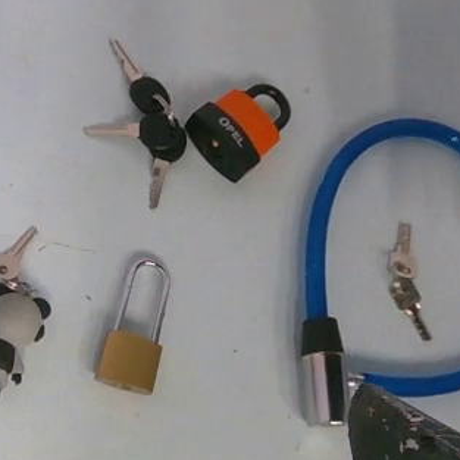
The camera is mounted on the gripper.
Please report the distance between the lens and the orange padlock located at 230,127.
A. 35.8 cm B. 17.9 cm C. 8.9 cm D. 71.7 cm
A
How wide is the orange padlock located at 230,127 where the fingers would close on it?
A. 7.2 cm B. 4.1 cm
B
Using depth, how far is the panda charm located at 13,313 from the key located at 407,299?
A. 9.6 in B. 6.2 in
A
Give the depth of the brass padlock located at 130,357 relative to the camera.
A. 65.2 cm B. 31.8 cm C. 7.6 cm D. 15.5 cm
B
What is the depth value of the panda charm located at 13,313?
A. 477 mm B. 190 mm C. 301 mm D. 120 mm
C
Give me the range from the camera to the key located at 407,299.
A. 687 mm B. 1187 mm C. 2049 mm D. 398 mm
D
